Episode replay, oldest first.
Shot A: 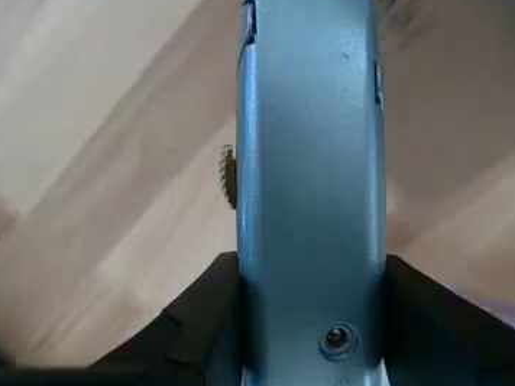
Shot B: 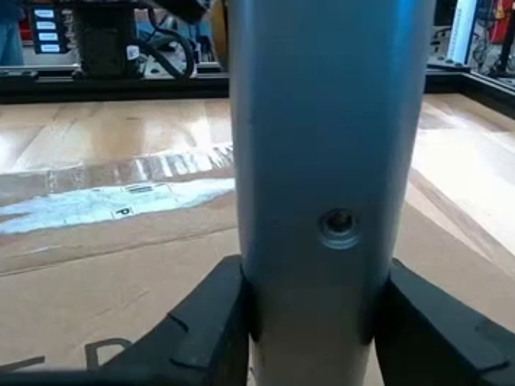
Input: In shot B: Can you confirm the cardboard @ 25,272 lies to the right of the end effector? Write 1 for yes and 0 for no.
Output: 0
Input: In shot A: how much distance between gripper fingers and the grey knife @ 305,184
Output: Around 2.7 cm to the grey knife @ 305,184.
